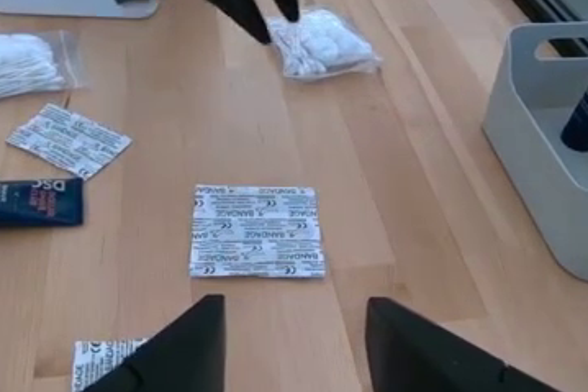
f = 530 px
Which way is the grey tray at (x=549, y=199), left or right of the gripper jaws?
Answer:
right
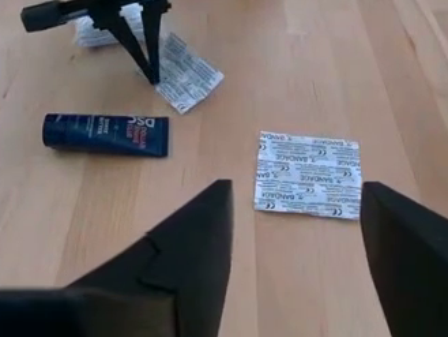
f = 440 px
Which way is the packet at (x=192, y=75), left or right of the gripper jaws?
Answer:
left
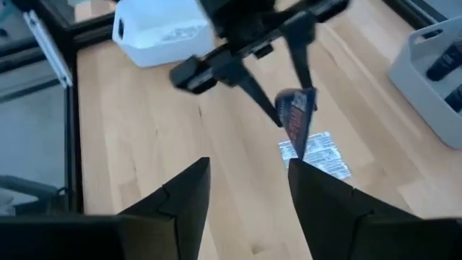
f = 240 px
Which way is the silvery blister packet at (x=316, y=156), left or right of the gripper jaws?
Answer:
right
